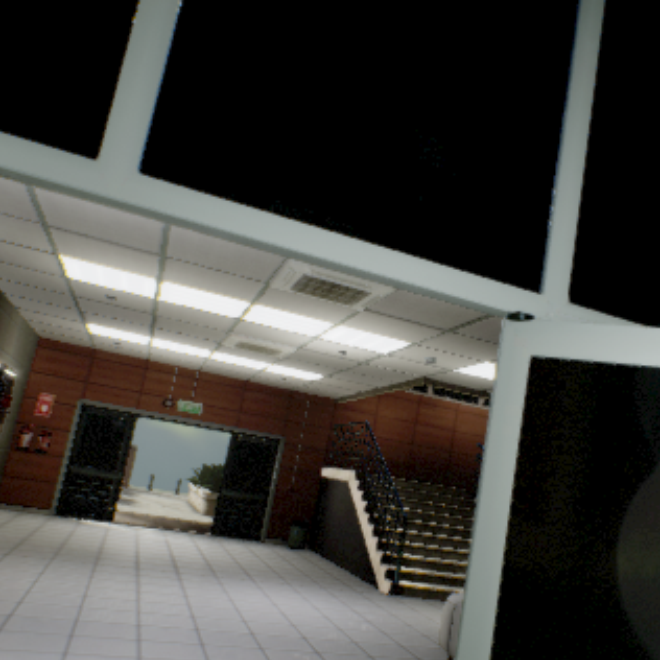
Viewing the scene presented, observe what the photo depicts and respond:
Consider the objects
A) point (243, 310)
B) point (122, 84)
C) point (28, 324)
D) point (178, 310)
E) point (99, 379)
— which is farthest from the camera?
point (99, 379)

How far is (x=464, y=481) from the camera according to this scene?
50.9 feet

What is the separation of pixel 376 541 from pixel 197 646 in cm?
543

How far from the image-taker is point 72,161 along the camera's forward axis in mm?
1436

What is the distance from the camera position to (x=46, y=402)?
44.4 feet

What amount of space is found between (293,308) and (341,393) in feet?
21.7

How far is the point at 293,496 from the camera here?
568 inches

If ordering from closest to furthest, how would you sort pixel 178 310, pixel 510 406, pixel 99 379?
1. pixel 510 406
2. pixel 178 310
3. pixel 99 379

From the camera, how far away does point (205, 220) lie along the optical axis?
58.5 inches

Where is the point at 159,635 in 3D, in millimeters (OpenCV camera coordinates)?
(-1401, 2593, 5672)

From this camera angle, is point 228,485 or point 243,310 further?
point 228,485

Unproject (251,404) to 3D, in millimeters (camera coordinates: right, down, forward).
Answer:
(-1593, 1641, 14533)

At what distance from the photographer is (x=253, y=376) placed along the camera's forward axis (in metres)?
13.8

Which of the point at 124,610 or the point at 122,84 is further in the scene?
the point at 124,610

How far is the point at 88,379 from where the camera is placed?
45.3 feet

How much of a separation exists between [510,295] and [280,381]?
39.9 ft

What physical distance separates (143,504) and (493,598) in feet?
89.2

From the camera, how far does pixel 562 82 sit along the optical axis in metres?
1.84

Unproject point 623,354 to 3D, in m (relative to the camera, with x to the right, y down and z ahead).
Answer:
(0.71, 0.06, 1.53)

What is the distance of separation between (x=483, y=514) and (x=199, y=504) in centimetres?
2780

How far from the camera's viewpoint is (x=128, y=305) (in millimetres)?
9151

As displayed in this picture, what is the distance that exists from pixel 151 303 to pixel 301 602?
4.14 metres

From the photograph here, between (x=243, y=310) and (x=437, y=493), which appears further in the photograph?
(x=437, y=493)
